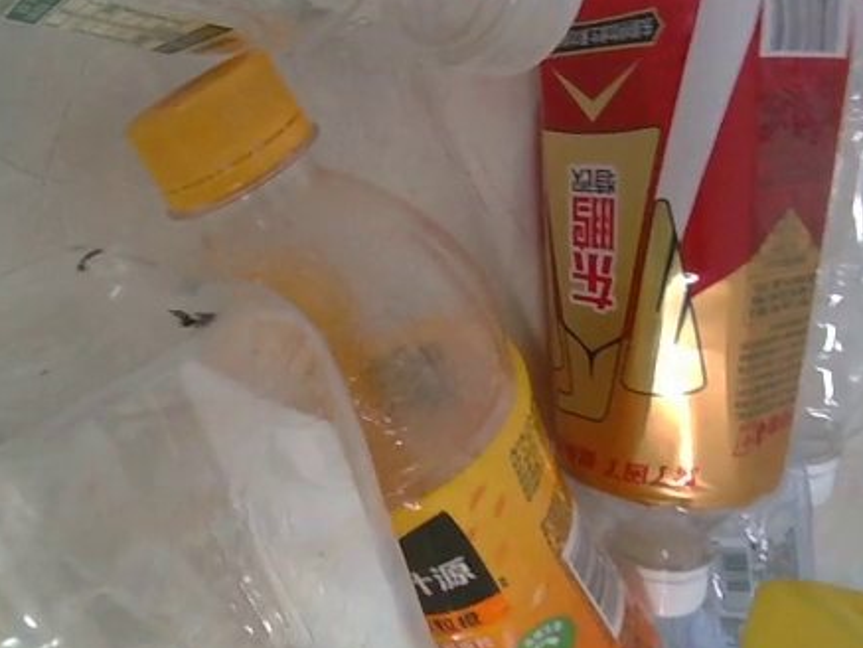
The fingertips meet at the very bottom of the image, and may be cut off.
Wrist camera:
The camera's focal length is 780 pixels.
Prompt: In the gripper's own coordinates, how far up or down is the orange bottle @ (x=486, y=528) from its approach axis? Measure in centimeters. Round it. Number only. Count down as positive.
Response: 3

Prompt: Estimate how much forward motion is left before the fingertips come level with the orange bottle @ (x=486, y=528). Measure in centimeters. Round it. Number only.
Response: 6

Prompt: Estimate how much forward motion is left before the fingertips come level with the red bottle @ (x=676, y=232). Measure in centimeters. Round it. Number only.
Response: 11

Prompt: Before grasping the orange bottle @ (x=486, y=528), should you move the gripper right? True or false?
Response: True.

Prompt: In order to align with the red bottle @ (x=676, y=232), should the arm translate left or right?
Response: right

